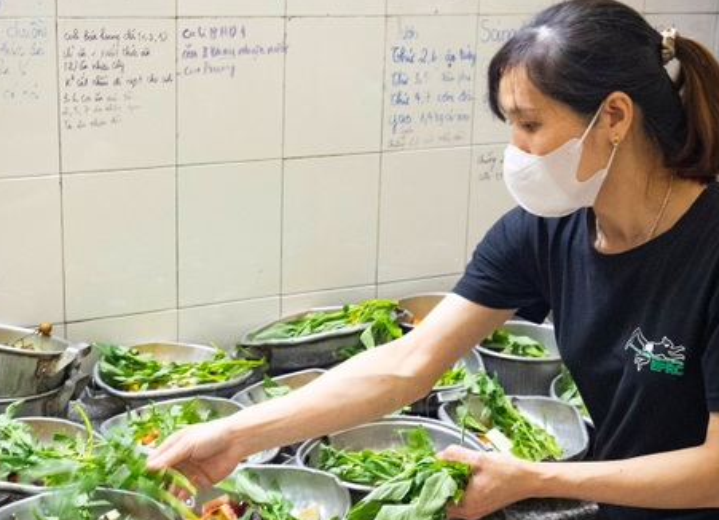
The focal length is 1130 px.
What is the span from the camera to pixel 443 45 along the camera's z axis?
2.76m

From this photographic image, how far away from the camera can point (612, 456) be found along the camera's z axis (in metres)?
1.88

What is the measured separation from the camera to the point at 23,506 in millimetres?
1780

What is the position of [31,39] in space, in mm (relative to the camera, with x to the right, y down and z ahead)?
(-654, -440, 2235)

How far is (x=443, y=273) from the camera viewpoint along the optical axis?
2916 millimetres

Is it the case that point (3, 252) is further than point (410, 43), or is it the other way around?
point (410, 43)

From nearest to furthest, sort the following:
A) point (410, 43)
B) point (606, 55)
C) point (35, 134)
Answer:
point (606, 55) → point (35, 134) → point (410, 43)

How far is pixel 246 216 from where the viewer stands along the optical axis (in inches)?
101

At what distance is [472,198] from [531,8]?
0.50 meters

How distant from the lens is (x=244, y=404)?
89.8 inches

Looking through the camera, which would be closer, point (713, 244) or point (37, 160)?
point (713, 244)

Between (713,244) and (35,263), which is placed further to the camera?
(35,263)

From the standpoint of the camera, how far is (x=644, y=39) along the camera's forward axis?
170 centimetres

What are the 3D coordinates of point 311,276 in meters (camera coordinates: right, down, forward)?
(-0.11, 0.04, 2.70)

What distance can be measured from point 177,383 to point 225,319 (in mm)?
323

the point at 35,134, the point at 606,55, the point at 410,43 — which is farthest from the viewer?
the point at 410,43

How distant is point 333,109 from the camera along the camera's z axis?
2631 millimetres

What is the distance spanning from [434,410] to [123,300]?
716mm

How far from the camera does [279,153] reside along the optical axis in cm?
258

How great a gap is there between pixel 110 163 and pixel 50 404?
525mm

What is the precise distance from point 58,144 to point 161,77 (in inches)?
10.3

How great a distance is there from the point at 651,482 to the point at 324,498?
0.57m

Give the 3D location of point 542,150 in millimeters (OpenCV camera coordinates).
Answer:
(275, -164, 1712)
